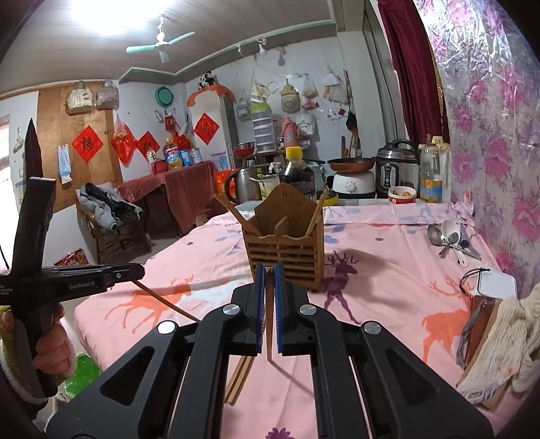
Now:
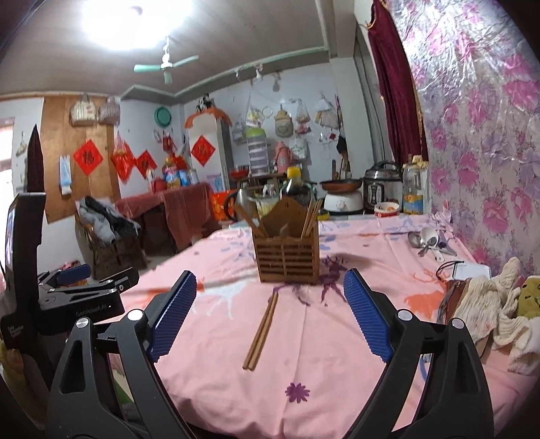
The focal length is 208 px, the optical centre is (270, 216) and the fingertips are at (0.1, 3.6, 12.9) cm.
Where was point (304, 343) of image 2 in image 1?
[297, 374]
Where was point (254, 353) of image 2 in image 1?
[236, 383]
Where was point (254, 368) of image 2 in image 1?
[234, 403]
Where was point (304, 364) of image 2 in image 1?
[292, 403]
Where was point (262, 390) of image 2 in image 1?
[240, 432]
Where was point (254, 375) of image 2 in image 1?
[233, 412]
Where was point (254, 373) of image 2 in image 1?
[233, 410]
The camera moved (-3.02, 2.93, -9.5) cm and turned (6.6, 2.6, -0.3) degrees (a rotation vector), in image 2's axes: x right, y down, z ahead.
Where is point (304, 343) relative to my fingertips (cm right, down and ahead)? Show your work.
In image 1: (297, 374)
Lens distortion: too large to triangulate
Depth ≈ 28.3 cm
Right of the camera ≈ 5.5 cm
Down from the camera ≈ 20.2 cm
From the fingertips = (right, down, depth) − fingertips = (5.5, 20.2, 28.3) − (0.1, 3.6, 12.9) = (5.4, 16.6, 15.4) cm
If I closed now, would that point be between the fingertips? no
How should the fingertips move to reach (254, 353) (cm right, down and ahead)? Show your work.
In image 1: (236, 383)
Lens distortion: too large to triangulate
Depth ≈ 27.4 cm
Right of the camera ≈ -2.5 cm
Down from the camera ≈ 21.5 cm
From the fingertips = (right, down, depth) − fingertips = (-2.5, 21.5, 27.4) − (0.1, 3.6, 12.9) = (-2.6, 17.9, 14.5) cm
If I closed now, would that point be between the fingertips? no
